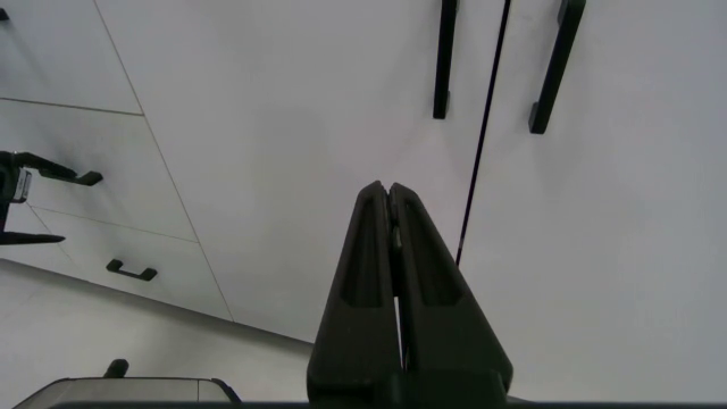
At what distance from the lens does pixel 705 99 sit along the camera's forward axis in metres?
0.27

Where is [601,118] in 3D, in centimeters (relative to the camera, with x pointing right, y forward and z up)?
(19.8, 30.0, 7.4)

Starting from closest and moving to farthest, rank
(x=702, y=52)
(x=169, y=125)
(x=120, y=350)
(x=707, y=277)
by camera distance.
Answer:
(x=702, y=52) → (x=707, y=277) → (x=169, y=125) → (x=120, y=350)

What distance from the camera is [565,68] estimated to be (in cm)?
28.5

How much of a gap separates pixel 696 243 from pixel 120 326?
1004 millimetres

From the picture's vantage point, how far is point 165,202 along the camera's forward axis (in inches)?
21.45

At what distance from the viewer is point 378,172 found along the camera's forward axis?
0.40 m

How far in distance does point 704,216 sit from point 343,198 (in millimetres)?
344

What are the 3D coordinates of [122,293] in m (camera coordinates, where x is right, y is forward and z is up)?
(-0.570, 0.882, -0.203)

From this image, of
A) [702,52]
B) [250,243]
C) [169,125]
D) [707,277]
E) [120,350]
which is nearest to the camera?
[702,52]

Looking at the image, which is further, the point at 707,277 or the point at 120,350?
the point at 120,350

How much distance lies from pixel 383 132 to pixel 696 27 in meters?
0.24

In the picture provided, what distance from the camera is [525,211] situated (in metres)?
0.38

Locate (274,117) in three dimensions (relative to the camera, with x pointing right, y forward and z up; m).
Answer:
(-0.092, 0.392, 0.096)

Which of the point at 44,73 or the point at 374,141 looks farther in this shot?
the point at 44,73

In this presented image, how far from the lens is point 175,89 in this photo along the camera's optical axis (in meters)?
0.41

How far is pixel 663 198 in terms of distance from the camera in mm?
326

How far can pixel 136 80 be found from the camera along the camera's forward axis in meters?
0.42

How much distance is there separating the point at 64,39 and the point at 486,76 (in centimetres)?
45.9

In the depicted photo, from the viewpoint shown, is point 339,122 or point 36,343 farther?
point 36,343

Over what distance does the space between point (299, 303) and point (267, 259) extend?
0.10 metres

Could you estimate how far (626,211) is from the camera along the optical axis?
1.129 ft

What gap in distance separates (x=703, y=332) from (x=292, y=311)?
0.54 metres
